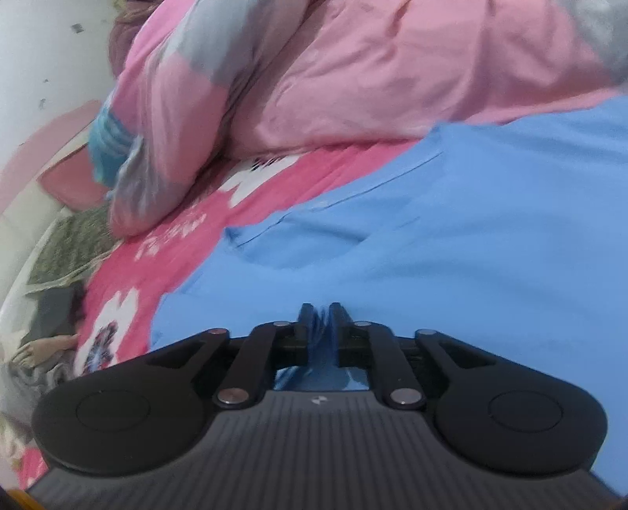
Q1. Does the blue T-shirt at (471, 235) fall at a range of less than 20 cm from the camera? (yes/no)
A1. Yes

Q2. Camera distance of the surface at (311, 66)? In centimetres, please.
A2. 24.3 cm

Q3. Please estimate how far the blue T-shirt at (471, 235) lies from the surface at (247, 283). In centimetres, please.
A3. 14.0 cm

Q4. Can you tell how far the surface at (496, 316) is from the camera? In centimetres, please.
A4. 9.7 cm

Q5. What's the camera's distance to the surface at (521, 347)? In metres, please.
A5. 0.085 m

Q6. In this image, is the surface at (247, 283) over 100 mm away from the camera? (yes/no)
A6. Yes

